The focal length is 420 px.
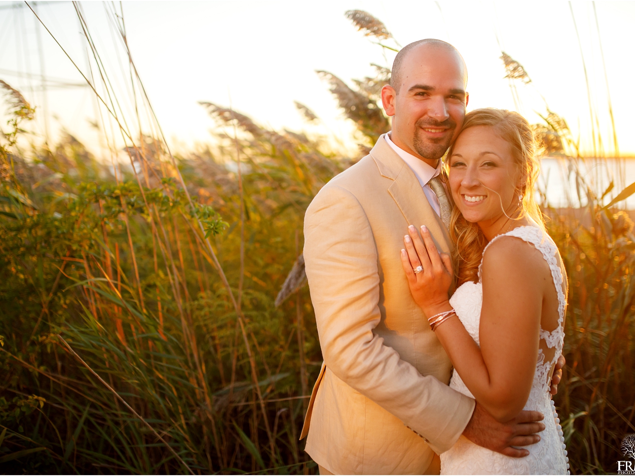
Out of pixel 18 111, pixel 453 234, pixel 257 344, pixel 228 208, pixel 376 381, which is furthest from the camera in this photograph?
pixel 228 208

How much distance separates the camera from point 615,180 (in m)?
2.98

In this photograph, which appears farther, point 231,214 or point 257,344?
point 231,214

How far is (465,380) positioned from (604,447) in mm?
1837

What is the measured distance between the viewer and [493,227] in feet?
5.76

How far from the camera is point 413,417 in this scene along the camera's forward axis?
1509mm

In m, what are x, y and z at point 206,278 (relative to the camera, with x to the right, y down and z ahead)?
(-0.82, 0.30, 3.07)

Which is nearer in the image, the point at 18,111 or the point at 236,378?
the point at 18,111

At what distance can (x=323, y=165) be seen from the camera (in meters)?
2.97

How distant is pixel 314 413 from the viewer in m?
1.92

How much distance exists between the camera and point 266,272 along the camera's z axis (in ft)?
11.2

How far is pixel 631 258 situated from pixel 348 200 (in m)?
2.32

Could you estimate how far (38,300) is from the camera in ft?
7.97

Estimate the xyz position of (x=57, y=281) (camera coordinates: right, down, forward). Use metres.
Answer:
(-1.51, 0.25, 2.38)

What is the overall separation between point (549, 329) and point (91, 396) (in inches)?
96.0

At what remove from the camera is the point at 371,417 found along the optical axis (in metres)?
1.67

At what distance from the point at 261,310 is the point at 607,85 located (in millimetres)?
2914

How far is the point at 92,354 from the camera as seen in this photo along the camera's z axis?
259 centimetres

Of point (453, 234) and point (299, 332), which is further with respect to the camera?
point (299, 332)

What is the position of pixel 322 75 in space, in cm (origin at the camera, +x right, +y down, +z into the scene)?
(3, -105, 272)

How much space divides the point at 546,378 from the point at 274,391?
172 centimetres

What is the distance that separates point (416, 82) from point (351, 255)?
0.85 metres

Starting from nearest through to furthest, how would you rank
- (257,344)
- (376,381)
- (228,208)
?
(376,381) < (257,344) < (228,208)
